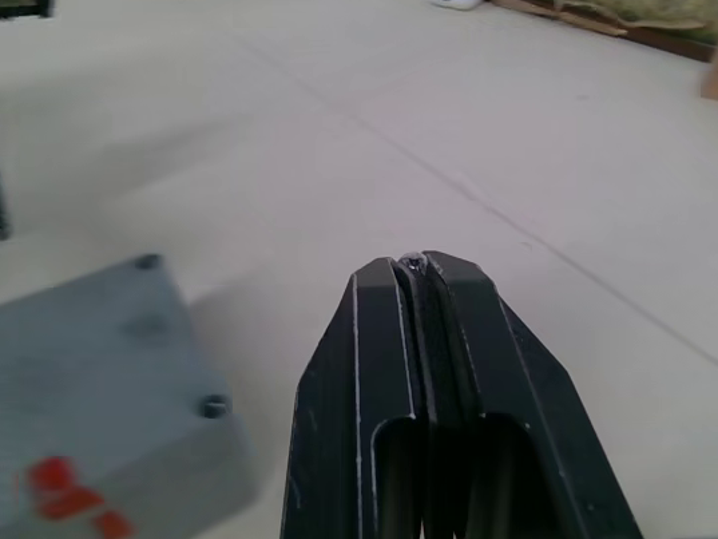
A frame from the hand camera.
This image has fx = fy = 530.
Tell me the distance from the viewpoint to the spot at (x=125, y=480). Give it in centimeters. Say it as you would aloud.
twelve centimetres
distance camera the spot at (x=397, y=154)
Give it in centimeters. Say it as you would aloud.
twenty-eight centimetres
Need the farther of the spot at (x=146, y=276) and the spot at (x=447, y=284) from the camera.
the spot at (x=146, y=276)
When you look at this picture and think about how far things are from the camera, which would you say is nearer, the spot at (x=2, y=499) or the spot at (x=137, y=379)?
the spot at (x=2, y=499)
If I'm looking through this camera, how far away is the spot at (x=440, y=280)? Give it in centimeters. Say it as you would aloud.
eight centimetres
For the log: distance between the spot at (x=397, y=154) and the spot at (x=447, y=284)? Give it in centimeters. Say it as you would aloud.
twenty-two centimetres
